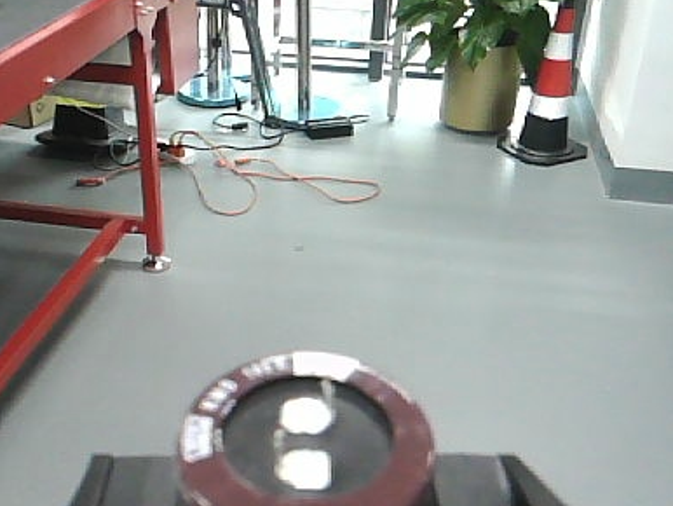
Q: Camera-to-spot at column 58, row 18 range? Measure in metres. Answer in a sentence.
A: The spot at column 58, row 18 sits 1.49 meters from the camera.
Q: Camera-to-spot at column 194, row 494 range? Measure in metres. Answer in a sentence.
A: The spot at column 194, row 494 sits 0.09 meters from the camera.
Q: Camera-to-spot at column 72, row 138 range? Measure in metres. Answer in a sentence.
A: The spot at column 72, row 138 sits 3.01 meters from the camera.
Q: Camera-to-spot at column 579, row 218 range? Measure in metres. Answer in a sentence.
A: The spot at column 579, row 218 sits 2.65 meters from the camera.
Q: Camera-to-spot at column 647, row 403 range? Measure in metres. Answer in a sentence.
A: The spot at column 647, row 403 sits 1.88 meters from the camera.
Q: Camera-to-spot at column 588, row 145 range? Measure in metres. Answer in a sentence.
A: The spot at column 588, row 145 sits 3.18 meters from the camera.
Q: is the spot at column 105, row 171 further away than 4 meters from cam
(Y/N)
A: N
